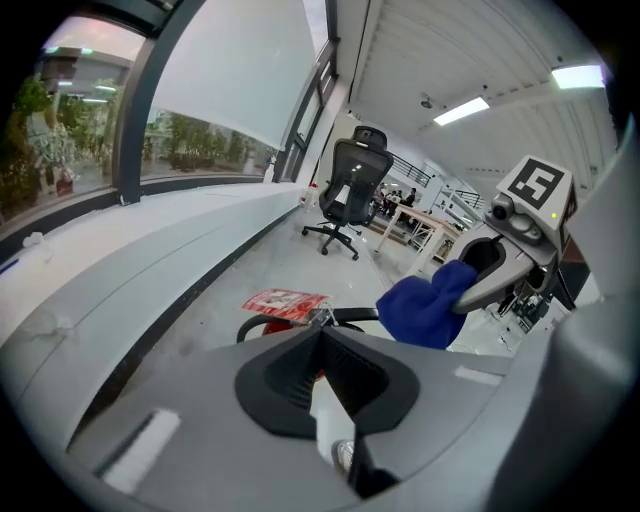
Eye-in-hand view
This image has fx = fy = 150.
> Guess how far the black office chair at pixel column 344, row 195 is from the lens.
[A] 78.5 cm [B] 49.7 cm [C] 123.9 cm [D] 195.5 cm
C
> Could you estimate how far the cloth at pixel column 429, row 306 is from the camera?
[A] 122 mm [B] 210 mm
A
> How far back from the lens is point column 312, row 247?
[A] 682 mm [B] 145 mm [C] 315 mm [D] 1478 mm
D
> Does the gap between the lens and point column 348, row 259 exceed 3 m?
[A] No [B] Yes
A
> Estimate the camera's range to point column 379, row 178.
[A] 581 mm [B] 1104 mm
B
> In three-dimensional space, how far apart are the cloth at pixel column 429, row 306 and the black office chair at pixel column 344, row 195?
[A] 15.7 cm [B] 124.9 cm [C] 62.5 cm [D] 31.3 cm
B
